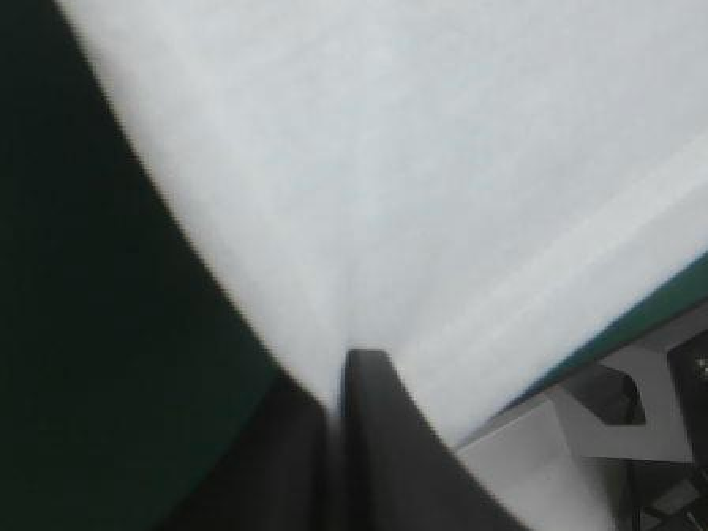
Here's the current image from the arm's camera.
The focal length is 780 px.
- Say the depth of point (x=435, y=485). In mm, please. Answer in JSON.
- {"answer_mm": 82}
- What is the distance between the camera and point (x=147, y=228) in mm? Answer in JSON.
- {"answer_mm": 165}
- How far off is point (x=685, y=338) from whoever took this picture in mm? Answer in JSON.
- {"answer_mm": 276}
- Which is at less depth: point (x=688, y=357) or point (x=670, y=313)? Answer in JSON.
- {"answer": "point (x=670, y=313)"}
- Point (x=75, y=204): less than 66 millimetres from camera? Answer in JSON.
- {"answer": false}
- Does point (x=192, y=506) lie beyond 40 millimetres of the camera? Answer in JSON.
- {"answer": true}
- Could you tell me how far apart point (x=435, y=485) and point (x=75, y=204) really are in mm? Answer in JSON.
- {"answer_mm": 106}
